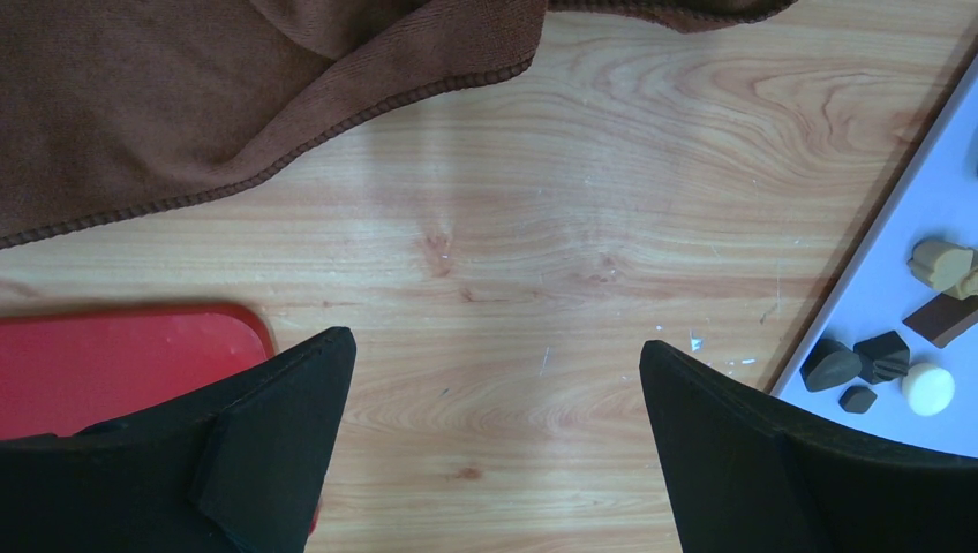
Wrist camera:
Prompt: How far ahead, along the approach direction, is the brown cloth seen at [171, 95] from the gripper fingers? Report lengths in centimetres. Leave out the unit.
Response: 11.2

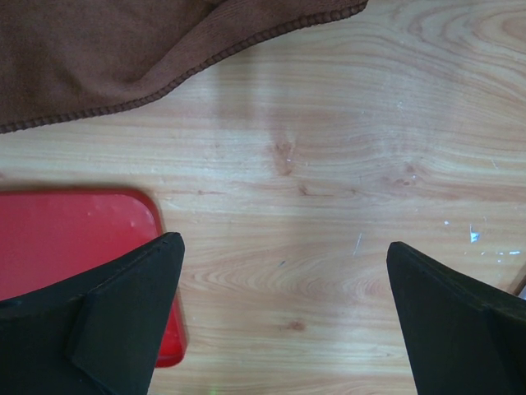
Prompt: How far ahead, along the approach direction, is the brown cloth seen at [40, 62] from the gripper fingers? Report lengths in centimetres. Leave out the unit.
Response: 11.4

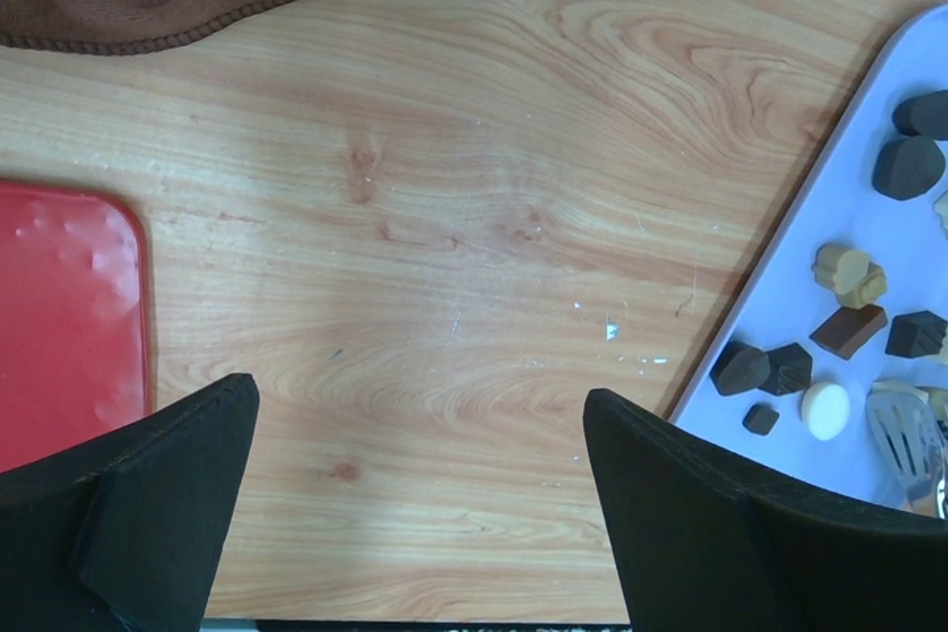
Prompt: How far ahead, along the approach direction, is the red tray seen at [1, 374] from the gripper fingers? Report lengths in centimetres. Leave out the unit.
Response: 7.0

